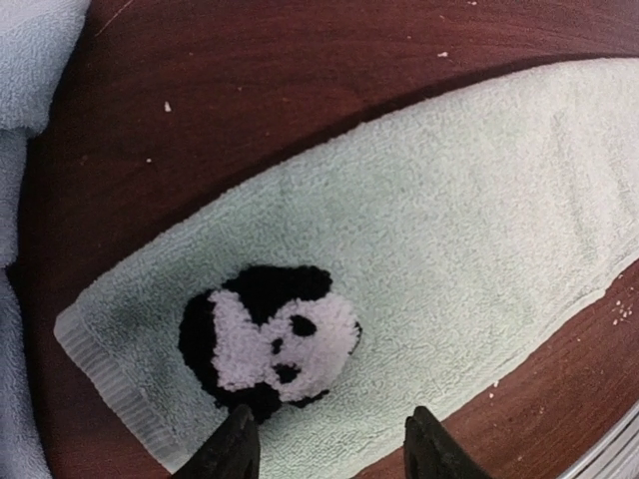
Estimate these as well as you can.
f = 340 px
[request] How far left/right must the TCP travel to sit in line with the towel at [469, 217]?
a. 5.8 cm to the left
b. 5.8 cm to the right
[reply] b.
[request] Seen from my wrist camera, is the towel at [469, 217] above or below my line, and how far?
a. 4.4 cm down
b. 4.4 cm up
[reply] b.
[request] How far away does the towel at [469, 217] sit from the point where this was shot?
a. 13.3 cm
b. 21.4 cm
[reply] a.
